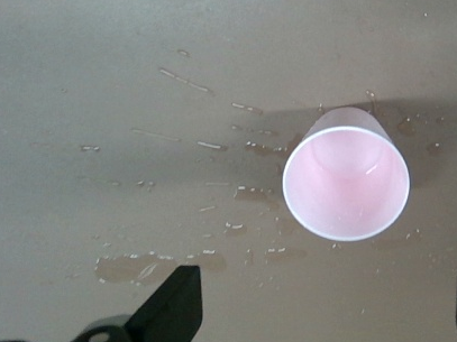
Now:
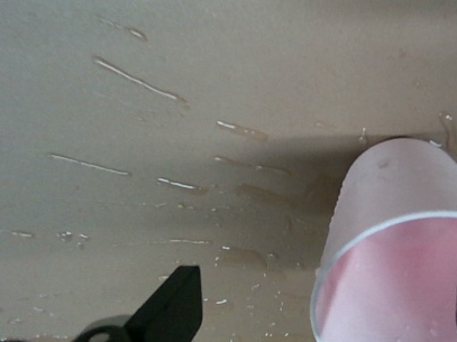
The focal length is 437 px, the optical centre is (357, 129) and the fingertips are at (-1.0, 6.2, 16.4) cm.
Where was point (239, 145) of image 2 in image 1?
[246, 117]
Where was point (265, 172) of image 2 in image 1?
[262, 134]
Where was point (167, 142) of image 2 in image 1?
[202, 118]
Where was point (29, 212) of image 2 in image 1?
[118, 168]
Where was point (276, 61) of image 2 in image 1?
[265, 64]
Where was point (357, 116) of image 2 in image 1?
[316, 95]
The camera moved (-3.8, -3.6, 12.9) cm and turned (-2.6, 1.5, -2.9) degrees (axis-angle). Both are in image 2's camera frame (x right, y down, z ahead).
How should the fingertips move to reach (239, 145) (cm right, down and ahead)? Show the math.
Same point in image 1: (246, 117)
Lens distortion: small
Corrected for the turn = (246, 117) rotated by (2.6, -1.5, 2.9) degrees = (235, 91)
Disparity in y = 91 - 145 = -54 px
Pixels from centre = 91 - 129 = -38 px
Depth = (focal length × move down - pixels from centre × move ahead) / disparity = (437 × (-3.6) - (-38) × 12.9) / (-54) = (-1573.2 - (-490.2)) / (-54) = -1083 / (-54) = 20.1 cm
Right of the camera = (x - centre x) × depth / focal length = (239 - 357) × 20.1 / 437 = -5.4 cm
Down from the camera = (y - centre y) × depth / focal length = (145 - 129) × 20.1 / 437 = 0.7 cm
From the fingertips = (right, down, depth) - fingertips = (-5.4, 0.7, 20.1) - (-1.0, 6.2, 16.4) = (-4.4, -5.5, 3.7) cm
Would closing now pinch that exact spot? no
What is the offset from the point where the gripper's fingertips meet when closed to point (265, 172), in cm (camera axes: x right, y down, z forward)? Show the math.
Same point in image 1: (262, 134)
Lens distortion: small
Corrected for the turn = (262, 134) rotated by (2.6, -1.5, 2.9) degrees = (250, 109)
Disparity in y = 109 - 172 = -63 px
Pixels from centre = 109 - 129 = -20 px
Depth = (focal length × move down - pixels from centre × move ahead) / disparity = (437 × (-3.6) - (-20) × 12.9) / (-63) = (-1573.2 - (-258)) / (-63) = -1315.2 / (-63) = 20.9 cm
Right of the camera = (x - centre x) × depth / focal length = (265 - 357) × 20.9 / 437 = -4.4 cm
Down from the camera = (y - centre y) × depth / focal length = (172 - 129) × 20.9 / 437 = 2.1 cm
From the fingertips = (right, down, depth) - fingertips = (-4.4, 2.1, 20.9) - (-1.0, 6.2, 16.4) = (-3.4, -4.1, 4.5) cm
Would closing now pinch that exact spot? no
